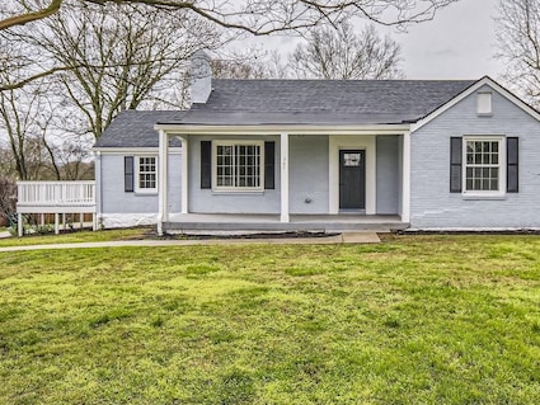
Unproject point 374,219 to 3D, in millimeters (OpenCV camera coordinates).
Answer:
(2985, 464, 12091)

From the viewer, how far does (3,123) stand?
79.8 ft

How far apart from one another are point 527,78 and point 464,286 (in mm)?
19845

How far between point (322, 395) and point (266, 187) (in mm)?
10230

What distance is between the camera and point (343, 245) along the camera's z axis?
9596mm

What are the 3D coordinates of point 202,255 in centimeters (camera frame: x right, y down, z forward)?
(-132, 106, 899)

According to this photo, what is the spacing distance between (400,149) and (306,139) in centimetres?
286

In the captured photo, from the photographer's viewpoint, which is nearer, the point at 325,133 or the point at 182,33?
the point at 182,33

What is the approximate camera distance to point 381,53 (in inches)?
1002

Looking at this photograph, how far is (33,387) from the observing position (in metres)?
3.69

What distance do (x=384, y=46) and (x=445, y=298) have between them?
76.4 ft

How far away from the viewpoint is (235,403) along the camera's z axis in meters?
3.30

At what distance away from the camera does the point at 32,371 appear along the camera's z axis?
399 cm

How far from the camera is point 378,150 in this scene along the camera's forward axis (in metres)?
12.8

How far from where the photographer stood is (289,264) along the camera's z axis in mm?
7772

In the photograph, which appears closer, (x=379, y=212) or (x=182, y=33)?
(x=182, y=33)

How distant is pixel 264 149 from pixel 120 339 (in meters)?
9.19

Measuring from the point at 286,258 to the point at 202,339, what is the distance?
4.08 meters

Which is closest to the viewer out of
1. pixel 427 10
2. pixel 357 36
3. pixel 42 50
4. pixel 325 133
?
pixel 427 10

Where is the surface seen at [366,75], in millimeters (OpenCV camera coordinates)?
(5935, -7797, 25579)

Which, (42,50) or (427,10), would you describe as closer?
(427,10)

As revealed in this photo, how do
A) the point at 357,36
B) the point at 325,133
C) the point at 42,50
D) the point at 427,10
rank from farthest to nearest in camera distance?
the point at 357,36
the point at 325,133
the point at 42,50
the point at 427,10

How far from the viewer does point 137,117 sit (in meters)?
17.5
